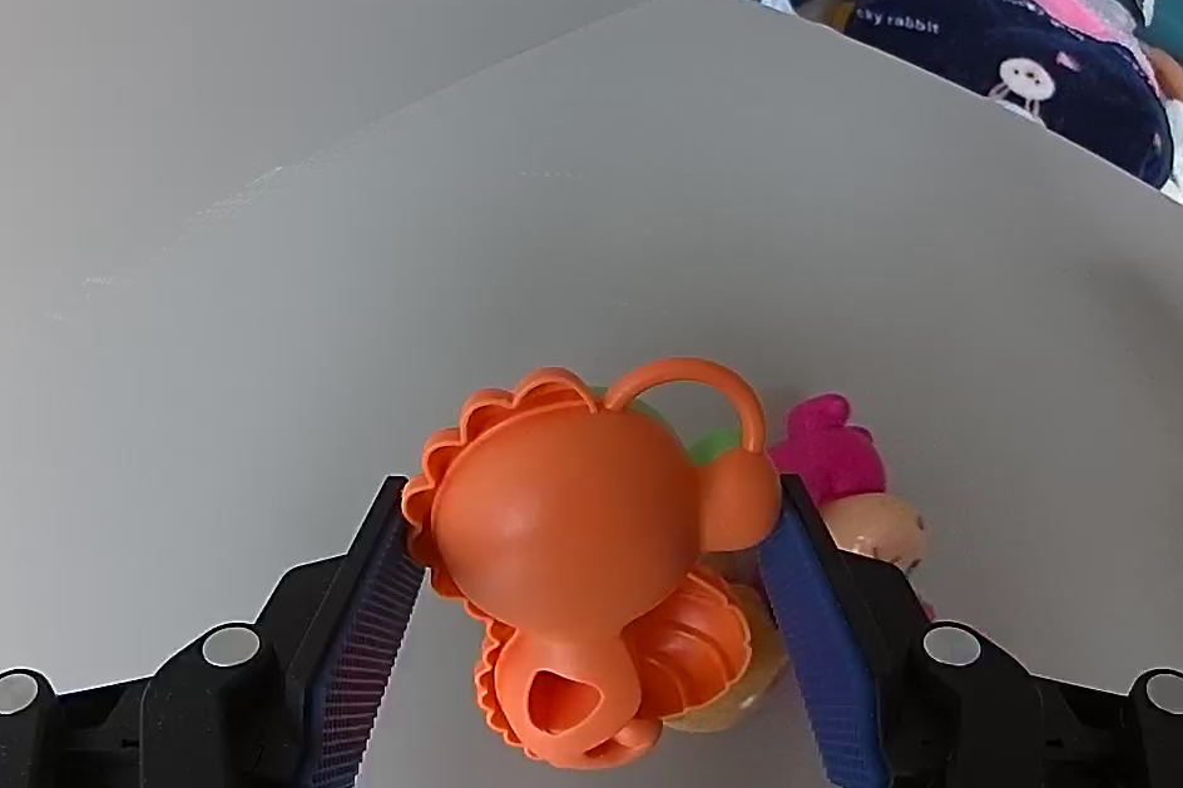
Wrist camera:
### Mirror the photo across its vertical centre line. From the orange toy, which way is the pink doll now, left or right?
left

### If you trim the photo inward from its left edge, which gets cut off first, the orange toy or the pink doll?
the orange toy

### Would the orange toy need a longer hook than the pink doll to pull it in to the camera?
no

